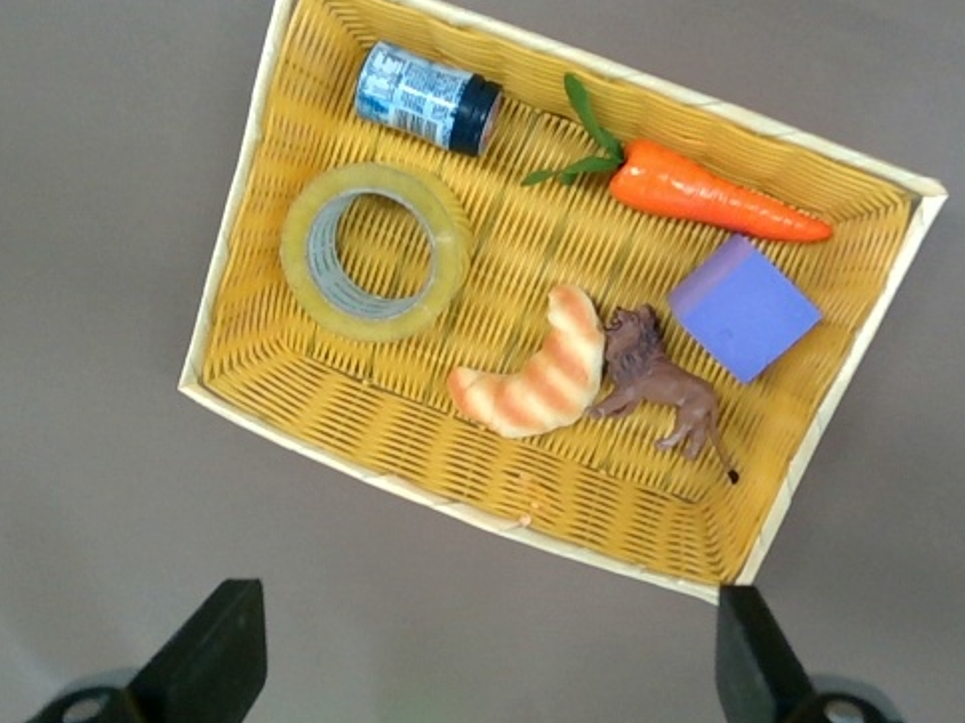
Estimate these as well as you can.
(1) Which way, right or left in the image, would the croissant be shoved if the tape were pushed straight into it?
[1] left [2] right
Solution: 2
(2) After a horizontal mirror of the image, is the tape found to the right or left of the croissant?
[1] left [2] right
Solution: 2
